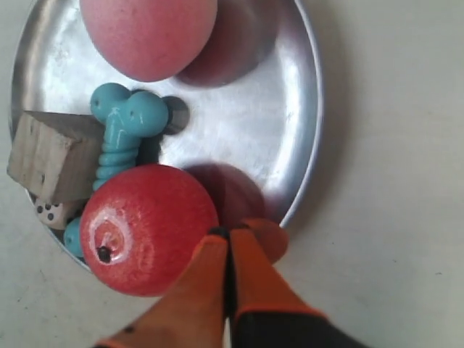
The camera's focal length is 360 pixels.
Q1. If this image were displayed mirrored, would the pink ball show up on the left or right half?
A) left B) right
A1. B

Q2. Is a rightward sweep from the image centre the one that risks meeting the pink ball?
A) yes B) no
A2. B

